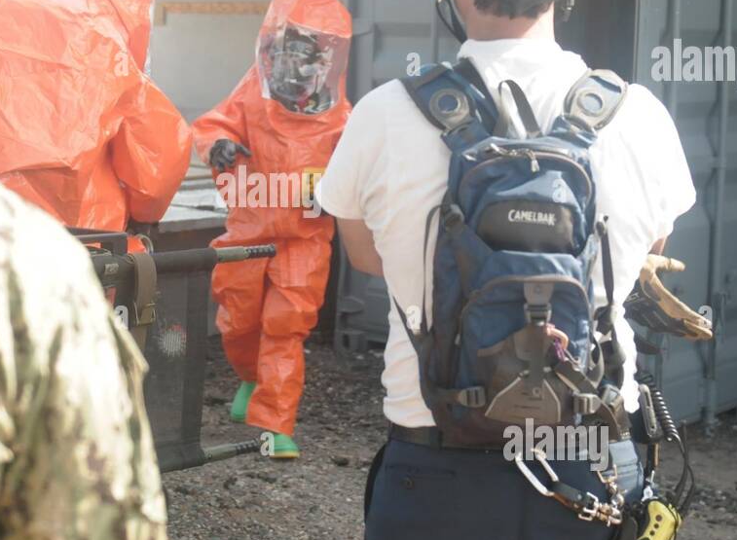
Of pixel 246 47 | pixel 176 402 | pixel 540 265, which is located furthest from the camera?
pixel 246 47

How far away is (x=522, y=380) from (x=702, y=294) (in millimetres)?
4541

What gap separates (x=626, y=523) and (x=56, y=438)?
1.32 meters

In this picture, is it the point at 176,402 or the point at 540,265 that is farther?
the point at 176,402

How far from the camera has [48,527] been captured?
141 centimetres

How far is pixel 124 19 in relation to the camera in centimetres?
533

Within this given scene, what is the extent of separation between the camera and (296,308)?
21.0 feet

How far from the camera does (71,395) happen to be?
1.40 m

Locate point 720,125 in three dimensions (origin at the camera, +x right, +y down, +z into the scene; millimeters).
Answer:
(1575, -651, 6549)

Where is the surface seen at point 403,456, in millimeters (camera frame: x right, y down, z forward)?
(60, 321, 2489)

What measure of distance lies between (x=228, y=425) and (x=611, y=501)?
4440 mm

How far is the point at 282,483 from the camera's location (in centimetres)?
600

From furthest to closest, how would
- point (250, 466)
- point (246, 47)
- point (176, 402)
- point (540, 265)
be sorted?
point (246, 47) > point (250, 466) > point (176, 402) > point (540, 265)

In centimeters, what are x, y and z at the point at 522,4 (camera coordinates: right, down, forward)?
(26, -46, 249)

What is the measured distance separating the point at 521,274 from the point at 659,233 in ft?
1.26

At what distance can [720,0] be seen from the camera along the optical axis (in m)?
6.53

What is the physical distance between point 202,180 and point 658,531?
6.86 m

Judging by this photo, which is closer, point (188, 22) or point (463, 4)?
point (463, 4)

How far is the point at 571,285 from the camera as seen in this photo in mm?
2320

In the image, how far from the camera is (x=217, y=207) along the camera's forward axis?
7889mm

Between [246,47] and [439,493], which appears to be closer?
[439,493]

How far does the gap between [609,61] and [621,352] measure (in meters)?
5.03

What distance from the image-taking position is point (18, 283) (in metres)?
1.36
